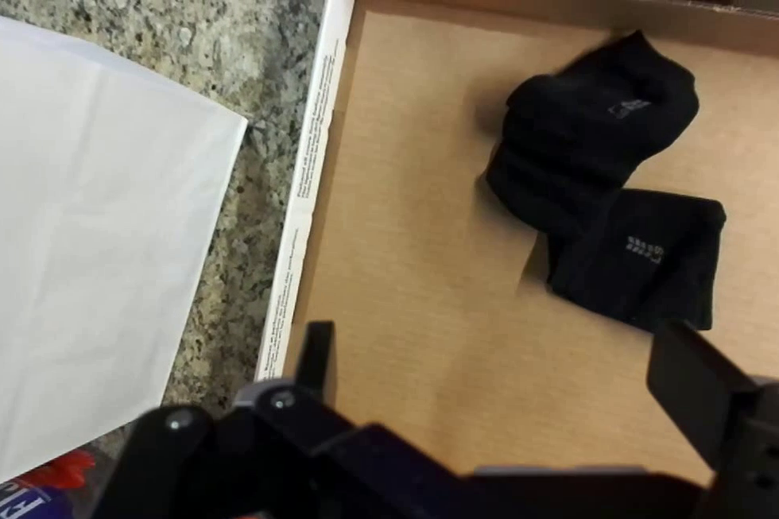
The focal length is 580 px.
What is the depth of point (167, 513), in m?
0.085
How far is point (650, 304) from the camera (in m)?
0.365
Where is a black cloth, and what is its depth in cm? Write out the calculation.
Location: (633, 271)
Edge pixels: (549, 247), (715, 269)
Size in pixels = sqrt((715 - 549)^2 + (269 - 247)^2) = 167 px
Physical size ≈ 9.9 cm
Distance from the camera = focal length * physical size / size in pixels = 580 * 9.9 / 167 = 34.4 cm
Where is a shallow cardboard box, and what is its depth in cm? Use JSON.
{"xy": [496, 372], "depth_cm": 39.8}
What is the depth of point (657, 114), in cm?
32.7
